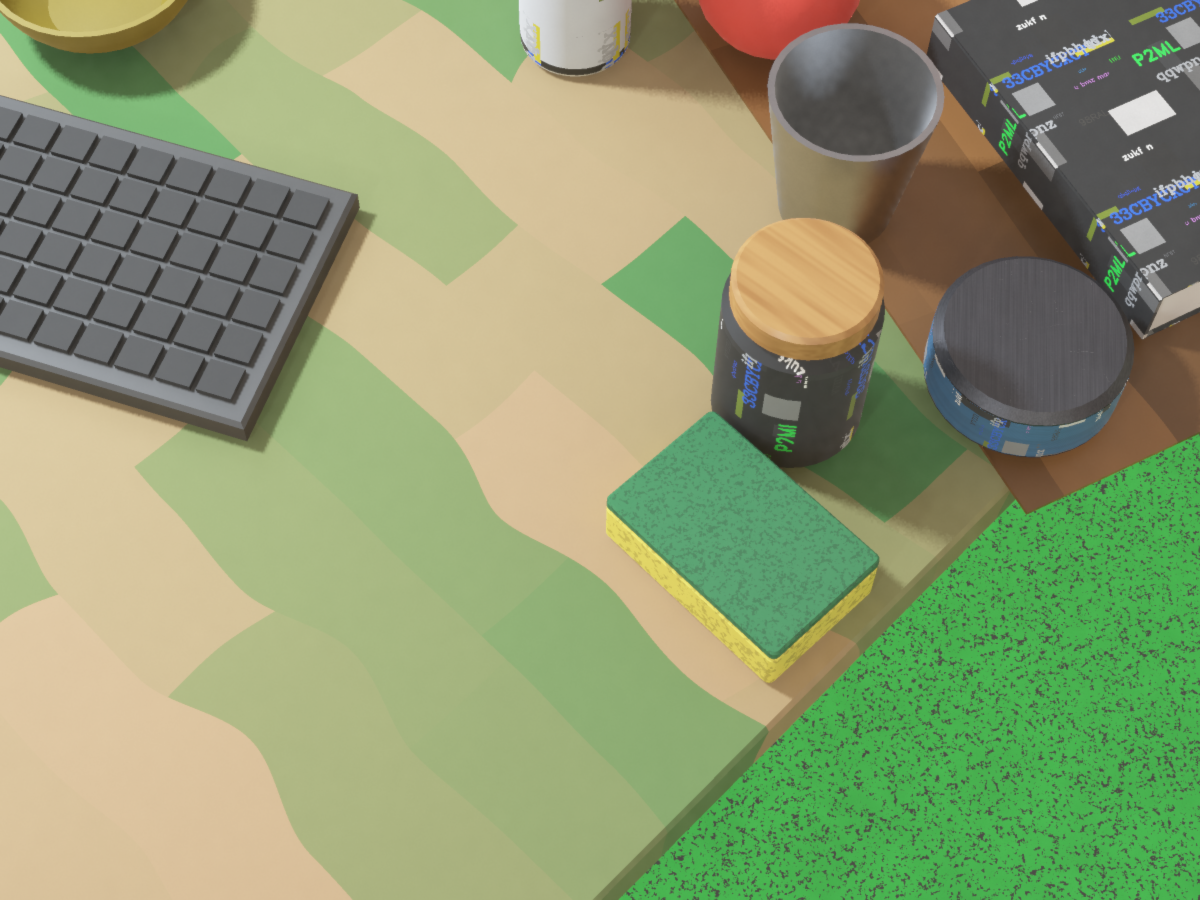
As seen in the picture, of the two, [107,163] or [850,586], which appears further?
[107,163]

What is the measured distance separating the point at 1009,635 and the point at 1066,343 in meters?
0.969

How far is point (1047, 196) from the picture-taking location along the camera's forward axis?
3.008 feet

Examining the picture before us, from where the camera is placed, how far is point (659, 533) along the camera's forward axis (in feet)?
2.662

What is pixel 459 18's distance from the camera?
3.225ft

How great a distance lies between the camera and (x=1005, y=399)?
836mm

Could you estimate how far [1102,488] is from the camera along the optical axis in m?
1.855

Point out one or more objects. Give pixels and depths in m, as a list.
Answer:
- sponge (740,545): 0.809 m
- can (1027,356): 0.846 m

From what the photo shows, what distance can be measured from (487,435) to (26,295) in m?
0.211

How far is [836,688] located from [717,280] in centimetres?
90.6

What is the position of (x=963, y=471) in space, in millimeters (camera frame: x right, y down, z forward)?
(155, 9, 861)

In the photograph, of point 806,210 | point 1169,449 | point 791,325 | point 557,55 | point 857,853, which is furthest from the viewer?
point 1169,449

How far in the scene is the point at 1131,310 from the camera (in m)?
0.891

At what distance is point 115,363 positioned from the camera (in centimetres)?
86.4

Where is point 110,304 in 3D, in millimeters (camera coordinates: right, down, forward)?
(-213, -63, 879)

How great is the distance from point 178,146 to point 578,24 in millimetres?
192

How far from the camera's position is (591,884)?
2.530 ft

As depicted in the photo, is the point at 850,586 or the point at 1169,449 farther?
the point at 1169,449
